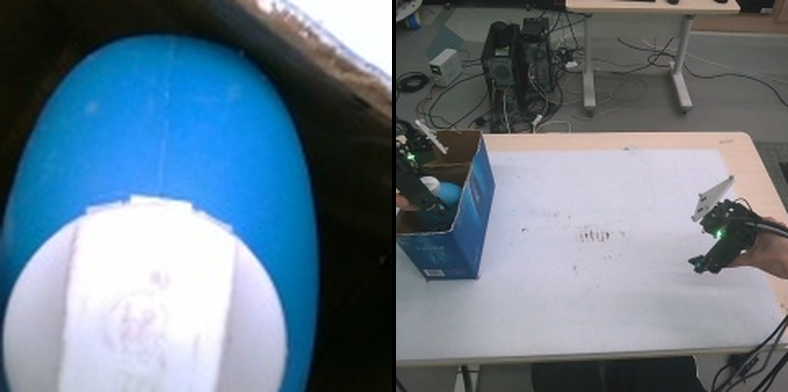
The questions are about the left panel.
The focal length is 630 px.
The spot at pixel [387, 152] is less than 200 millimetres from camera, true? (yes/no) yes
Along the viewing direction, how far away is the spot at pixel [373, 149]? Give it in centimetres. 12.3 centimetres
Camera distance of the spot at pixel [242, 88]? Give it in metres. 0.092 metres
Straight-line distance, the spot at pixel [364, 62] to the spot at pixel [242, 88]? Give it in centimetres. 2.3 centimetres
